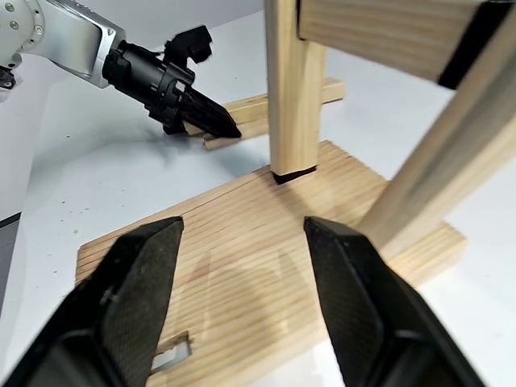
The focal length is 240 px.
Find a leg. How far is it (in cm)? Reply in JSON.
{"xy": [294, 60], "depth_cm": 15.6}
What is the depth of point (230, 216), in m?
0.189
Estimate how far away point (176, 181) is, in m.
0.273
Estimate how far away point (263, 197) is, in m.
0.196
